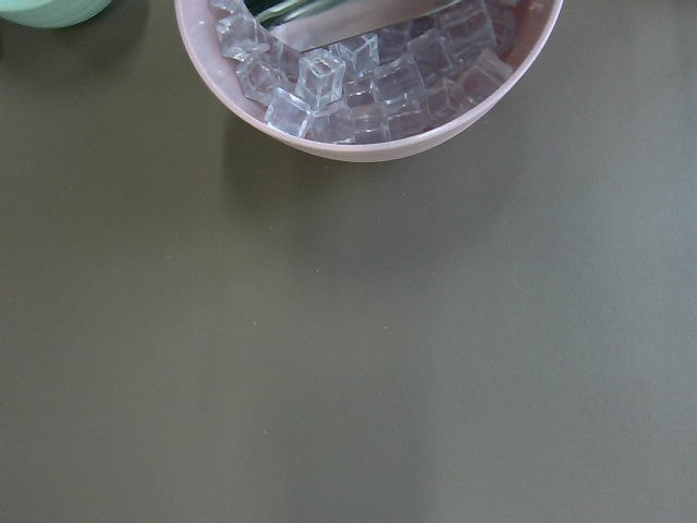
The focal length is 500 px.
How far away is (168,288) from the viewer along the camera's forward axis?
343 millimetres

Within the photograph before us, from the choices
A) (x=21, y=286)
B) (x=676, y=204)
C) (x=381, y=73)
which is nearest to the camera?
(x=381, y=73)

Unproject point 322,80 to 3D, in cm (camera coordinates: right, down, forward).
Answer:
(-1.5, -10.3, 28.8)

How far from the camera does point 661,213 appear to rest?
30.8cm

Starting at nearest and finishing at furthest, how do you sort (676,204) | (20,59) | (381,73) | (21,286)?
(381,73), (676,204), (21,286), (20,59)

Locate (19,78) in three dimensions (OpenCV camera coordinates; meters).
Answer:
(-0.252, -0.138, 0.381)

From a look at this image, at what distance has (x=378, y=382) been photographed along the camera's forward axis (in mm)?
316

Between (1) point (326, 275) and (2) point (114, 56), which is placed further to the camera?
(2) point (114, 56)

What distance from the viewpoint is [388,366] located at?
0.317 metres

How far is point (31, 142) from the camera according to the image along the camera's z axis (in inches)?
14.65

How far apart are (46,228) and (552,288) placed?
1.144ft

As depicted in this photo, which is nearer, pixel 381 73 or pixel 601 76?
pixel 381 73

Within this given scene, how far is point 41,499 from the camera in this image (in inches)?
13.15

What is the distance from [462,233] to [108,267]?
24.3cm

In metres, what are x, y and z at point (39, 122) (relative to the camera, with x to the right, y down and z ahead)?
(-0.231, -0.102, 0.374)

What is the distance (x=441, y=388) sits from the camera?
1.019ft

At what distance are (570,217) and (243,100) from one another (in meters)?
0.210

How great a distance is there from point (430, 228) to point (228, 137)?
154 mm

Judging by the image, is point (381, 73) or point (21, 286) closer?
point (381, 73)

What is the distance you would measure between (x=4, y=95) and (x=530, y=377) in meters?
0.427

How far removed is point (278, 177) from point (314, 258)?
0.062 m

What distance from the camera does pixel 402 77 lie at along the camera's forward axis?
0.283 metres

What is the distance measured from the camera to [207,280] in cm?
34.0
